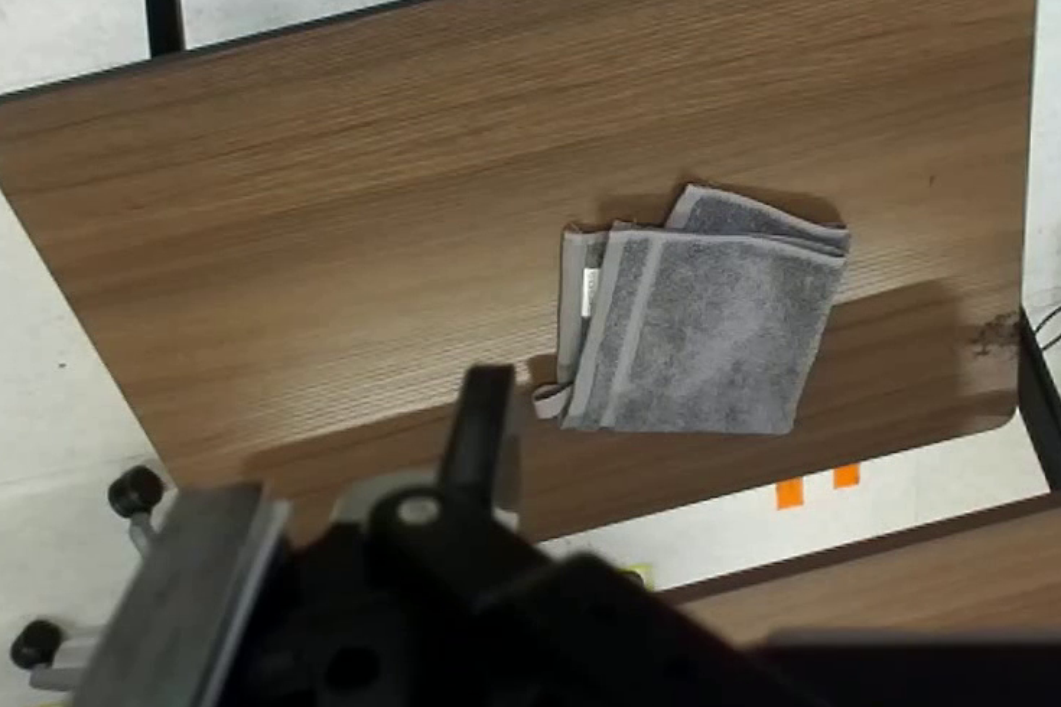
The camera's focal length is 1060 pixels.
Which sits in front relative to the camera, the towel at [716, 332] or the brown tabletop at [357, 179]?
Should be the brown tabletop.
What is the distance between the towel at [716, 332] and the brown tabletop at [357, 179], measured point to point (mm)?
About 271 millimeters.
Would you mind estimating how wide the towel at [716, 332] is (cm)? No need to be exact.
19 centimeters or so.
